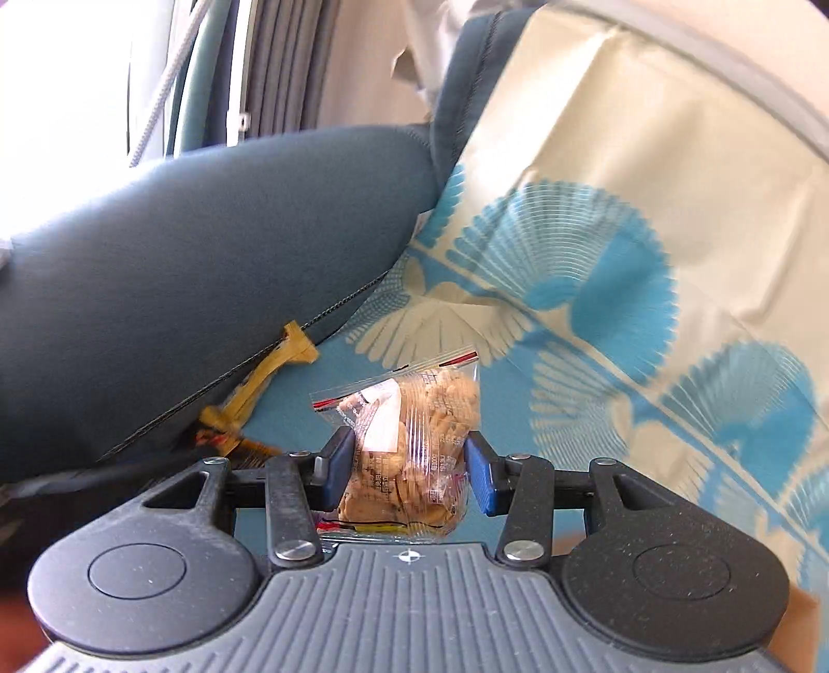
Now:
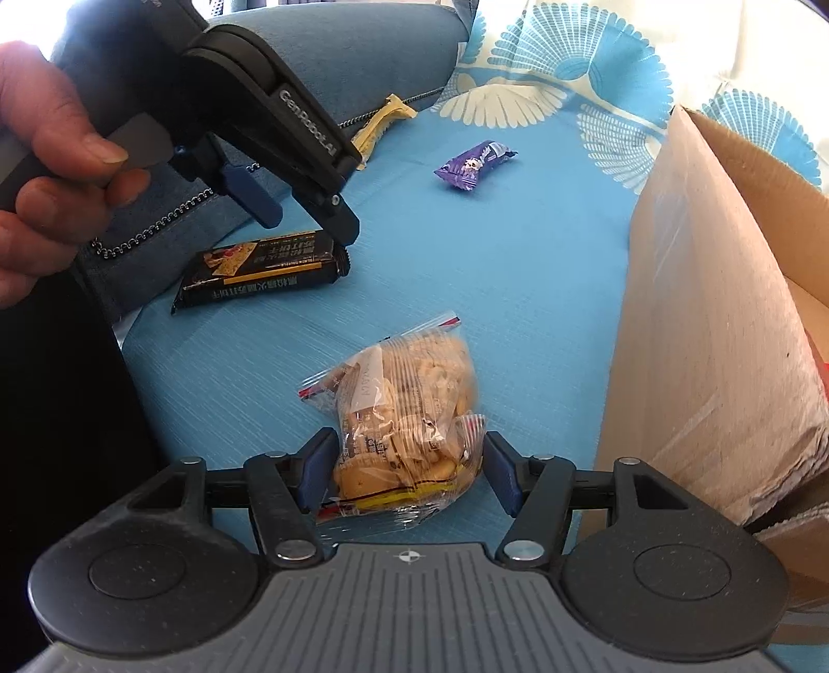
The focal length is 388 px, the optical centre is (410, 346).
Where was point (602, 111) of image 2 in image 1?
[573, 351]
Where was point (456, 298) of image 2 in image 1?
out of view
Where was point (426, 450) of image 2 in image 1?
moved
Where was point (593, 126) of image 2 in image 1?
[555, 371]
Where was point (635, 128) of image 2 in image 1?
[607, 381]
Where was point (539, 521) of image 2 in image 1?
on the gripper
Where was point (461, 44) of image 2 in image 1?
[424, 215]
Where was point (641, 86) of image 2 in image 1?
[634, 322]
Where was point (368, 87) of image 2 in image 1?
[256, 329]
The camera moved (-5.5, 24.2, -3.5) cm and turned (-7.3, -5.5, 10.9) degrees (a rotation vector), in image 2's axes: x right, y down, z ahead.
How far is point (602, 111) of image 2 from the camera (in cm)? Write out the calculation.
Same point in image 1: (573, 351)
Lens distortion: too large to triangulate
Depth ≈ 41.0 cm
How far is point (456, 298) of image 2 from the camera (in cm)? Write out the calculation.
Same point in image 1: out of view, so can't triangulate
Depth ≈ 23.6 cm
